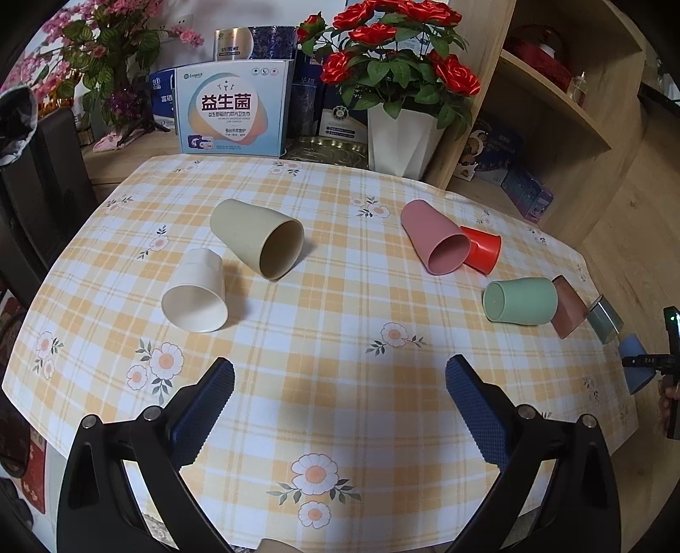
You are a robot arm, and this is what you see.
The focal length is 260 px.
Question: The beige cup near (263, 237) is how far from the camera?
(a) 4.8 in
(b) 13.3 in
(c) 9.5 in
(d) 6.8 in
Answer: c

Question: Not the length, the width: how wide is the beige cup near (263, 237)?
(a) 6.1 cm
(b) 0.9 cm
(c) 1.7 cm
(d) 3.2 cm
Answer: a

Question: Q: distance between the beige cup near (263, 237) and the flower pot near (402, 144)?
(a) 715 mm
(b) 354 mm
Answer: b

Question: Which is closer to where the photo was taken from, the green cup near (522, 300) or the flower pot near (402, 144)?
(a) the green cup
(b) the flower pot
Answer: a

